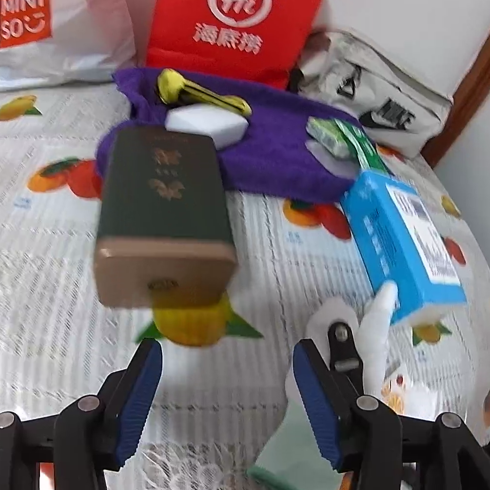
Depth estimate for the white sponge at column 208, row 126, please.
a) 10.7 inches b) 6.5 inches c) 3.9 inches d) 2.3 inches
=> a) 10.7 inches
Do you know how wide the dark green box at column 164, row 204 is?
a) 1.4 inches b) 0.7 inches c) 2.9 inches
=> c) 2.9 inches
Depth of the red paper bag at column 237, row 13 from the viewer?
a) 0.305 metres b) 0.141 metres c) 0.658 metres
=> a) 0.305 metres
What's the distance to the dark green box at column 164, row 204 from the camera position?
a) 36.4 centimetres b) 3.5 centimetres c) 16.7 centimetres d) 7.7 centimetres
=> c) 16.7 centimetres
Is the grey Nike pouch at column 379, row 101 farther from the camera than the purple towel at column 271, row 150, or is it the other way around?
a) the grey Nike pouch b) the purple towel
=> a) the grey Nike pouch
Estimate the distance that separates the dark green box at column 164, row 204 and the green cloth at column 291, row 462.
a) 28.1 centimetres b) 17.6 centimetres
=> b) 17.6 centimetres
